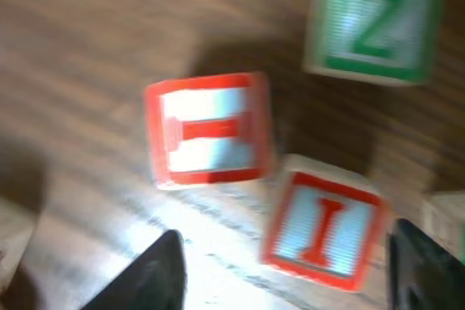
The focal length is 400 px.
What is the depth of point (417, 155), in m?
0.140
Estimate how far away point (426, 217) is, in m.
0.140
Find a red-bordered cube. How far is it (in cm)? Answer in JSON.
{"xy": [210, 130], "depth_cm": 10.9}
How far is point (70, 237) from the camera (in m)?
0.142
